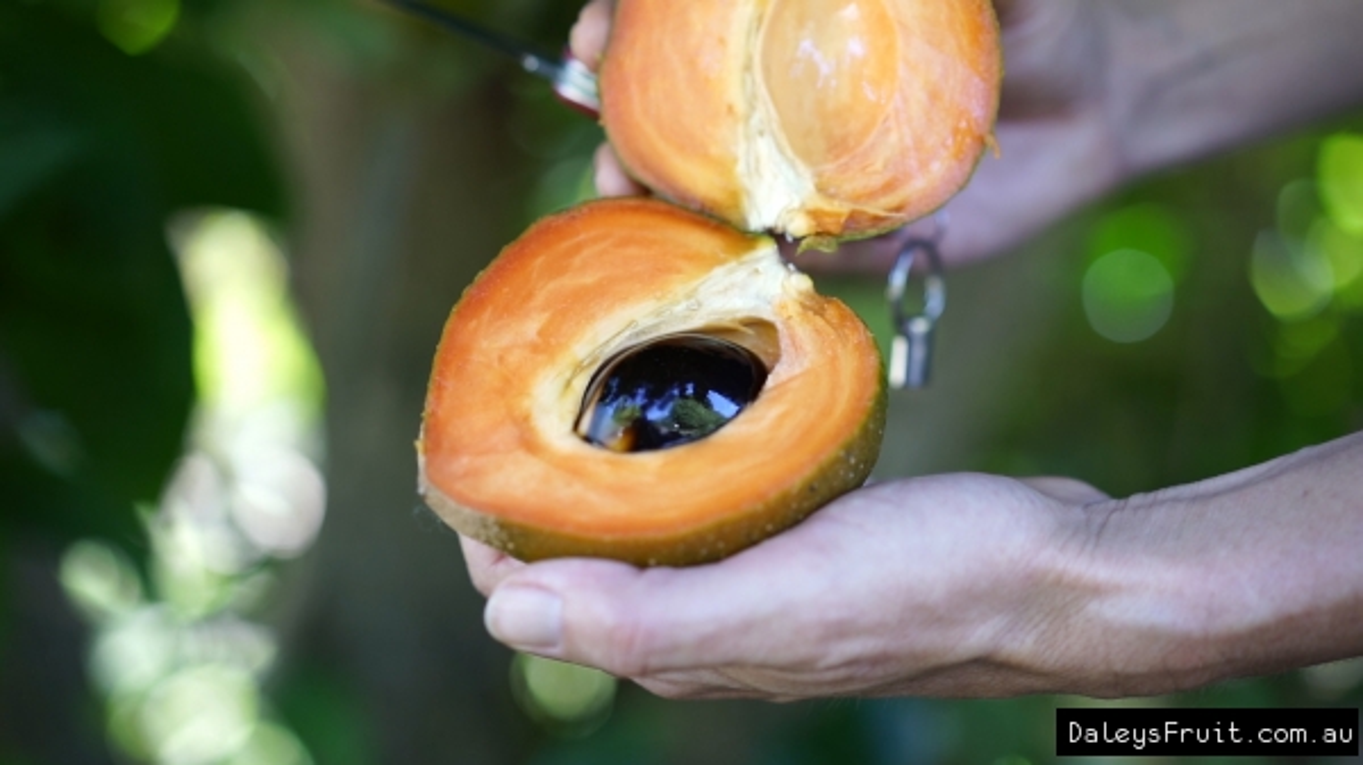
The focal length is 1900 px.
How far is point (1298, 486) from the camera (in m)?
0.400
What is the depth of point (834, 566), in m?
0.373
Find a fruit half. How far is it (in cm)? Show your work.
Location: (619, 314)
Edges: (428, 405), (877, 377)
Apparent size = √((877 - 428)² + (405 - 377)²) = 450 px
True size ≈ 9.7 cm
Distance = focal length · true size / apparent size = 1900 · 9.7 / 450 = 41.0 cm
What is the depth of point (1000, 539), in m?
0.389
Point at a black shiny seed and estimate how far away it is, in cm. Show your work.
Location: (669, 393)
Edges: (578, 423), (762, 364)
Apparent size = √((762 - 578)² + (423 - 364)²) = 193 px
True size ≈ 4.2 cm
Distance = focal length · true size / apparent size = 1900 · 4.2 / 193 = 41.3 cm
